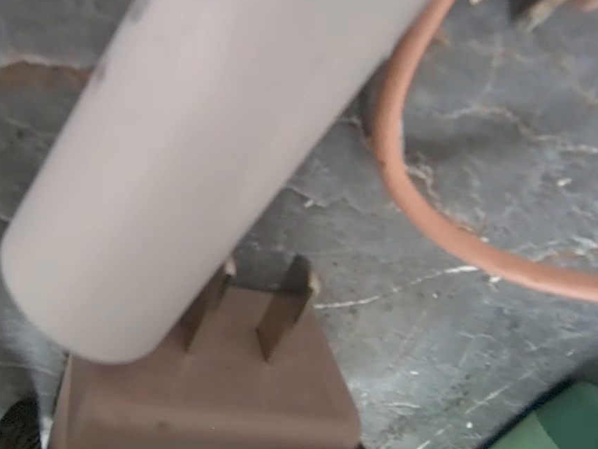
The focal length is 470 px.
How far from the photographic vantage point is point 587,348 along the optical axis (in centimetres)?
13.5

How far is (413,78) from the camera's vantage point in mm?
75

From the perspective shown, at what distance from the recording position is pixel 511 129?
0.09 m

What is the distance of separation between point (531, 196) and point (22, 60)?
0.09 m

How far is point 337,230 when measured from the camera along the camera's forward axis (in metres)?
0.09

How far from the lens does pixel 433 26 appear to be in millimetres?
66

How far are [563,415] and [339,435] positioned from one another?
83 mm

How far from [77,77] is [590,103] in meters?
0.08

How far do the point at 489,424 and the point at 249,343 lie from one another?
9.0 centimetres

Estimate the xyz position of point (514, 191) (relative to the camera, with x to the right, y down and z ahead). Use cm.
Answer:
(3.6, -0.6, 9.6)

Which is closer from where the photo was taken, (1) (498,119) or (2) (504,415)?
(1) (498,119)

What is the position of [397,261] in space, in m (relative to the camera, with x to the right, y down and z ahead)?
(0.017, 0.006, 0.097)

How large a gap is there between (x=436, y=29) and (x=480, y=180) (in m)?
0.03

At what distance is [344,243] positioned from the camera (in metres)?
0.09

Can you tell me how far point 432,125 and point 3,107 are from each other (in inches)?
2.55

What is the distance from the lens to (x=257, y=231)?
0.08 m

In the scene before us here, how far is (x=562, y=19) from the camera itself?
0.259 feet

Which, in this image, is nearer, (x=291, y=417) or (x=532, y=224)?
(x=291, y=417)

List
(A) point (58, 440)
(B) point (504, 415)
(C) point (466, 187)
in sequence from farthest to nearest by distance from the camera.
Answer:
1. (B) point (504, 415)
2. (C) point (466, 187)
3. (A) point (58, 440)

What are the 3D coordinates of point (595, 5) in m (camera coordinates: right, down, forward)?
(0.038, -0.028, 0.073)

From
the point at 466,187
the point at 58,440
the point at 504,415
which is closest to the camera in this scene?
the point at 58,440

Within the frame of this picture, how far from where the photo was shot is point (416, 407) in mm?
128

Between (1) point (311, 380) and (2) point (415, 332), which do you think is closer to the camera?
(1) point (311, 380)
